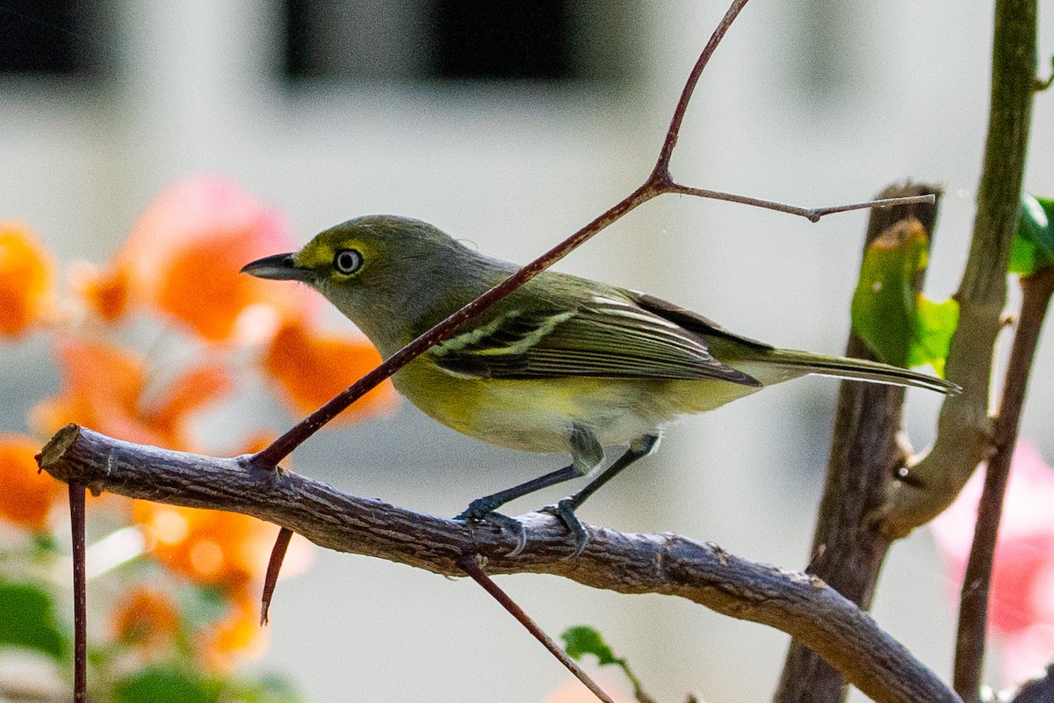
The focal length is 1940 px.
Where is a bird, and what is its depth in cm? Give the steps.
Position in the image: (542, 352)
Edges: (247, 273), (958, 389)
Span in the image = √((958 - 247)² + (389 - 273)²) = 720 px
Actual span ≈ 12.0 cm
Depth = focal length × actual span / span in the image = 1940 × 12.0 / 720 = 32.3 cm
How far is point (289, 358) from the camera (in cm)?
29.7
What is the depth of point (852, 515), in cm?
28.9
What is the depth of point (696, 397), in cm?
32.4
